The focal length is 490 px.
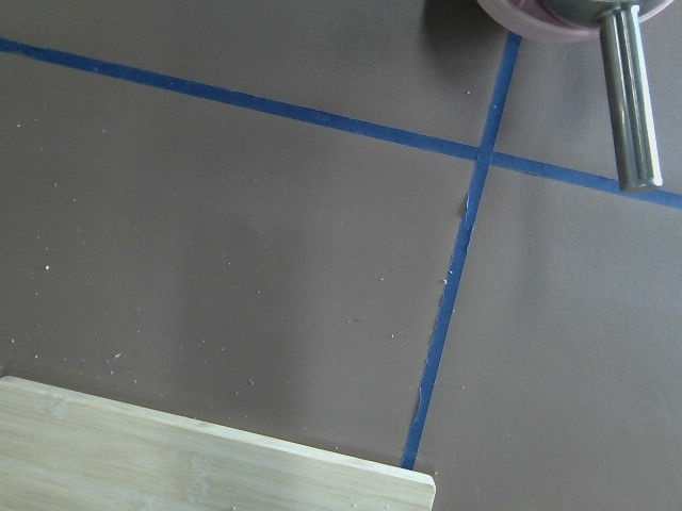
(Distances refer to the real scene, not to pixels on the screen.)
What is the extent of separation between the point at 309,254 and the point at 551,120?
200 millimetres

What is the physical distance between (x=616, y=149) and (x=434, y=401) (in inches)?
8.41

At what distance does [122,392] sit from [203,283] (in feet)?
0.340

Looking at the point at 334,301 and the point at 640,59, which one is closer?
the point at 640,59

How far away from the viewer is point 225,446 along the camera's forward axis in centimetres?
35.7

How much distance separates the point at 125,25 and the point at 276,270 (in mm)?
209

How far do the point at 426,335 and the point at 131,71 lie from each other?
11.39 inches

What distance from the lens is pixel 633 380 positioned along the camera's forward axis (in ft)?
1.199

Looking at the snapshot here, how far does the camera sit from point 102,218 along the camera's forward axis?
364mm

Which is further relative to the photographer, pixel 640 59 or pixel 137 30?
pixel 137 30

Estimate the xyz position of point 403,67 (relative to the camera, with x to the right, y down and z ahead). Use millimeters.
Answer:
(44, -134, 353)

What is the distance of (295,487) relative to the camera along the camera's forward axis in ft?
1.176

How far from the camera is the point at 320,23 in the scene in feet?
1.157

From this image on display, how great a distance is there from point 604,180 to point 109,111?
363mm

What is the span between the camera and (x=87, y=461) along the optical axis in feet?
1.176

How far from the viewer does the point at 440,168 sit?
0.357 metres

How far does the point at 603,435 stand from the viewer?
0.368 m

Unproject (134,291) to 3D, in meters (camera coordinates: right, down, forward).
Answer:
(-0.154, 0.028, 0.367)

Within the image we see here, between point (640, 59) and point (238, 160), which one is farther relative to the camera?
point (238, 160)

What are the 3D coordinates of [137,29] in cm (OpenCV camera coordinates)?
(-14.8, -16.2, 35.5)

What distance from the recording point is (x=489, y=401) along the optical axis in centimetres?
36.8
